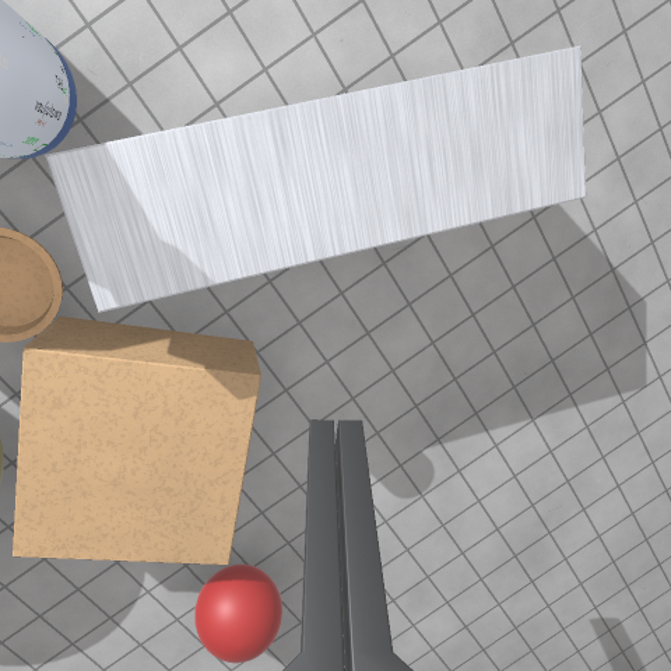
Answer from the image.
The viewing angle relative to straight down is 21°.
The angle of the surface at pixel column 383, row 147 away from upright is 90°.
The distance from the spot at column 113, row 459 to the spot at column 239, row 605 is 13 centimeters.
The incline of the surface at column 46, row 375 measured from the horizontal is 0°.
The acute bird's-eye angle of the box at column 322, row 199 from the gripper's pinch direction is 13°.
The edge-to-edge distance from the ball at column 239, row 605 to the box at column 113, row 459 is 4 centimeters.
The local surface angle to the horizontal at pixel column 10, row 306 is 0°.
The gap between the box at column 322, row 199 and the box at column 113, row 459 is 3 centimeters.
